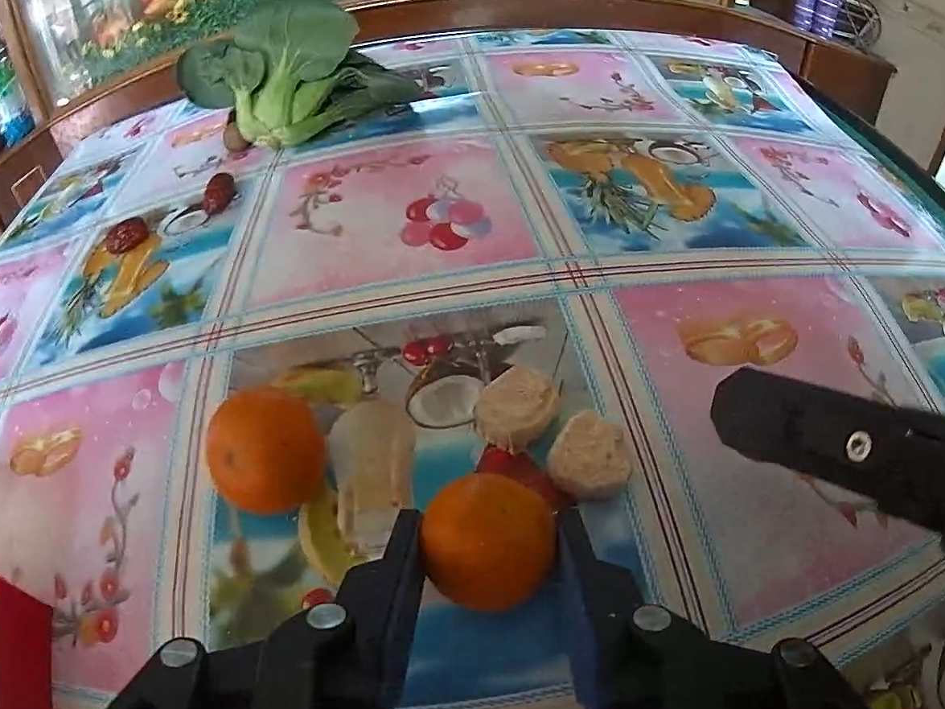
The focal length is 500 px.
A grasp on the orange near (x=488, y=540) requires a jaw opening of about 30 millimetres.
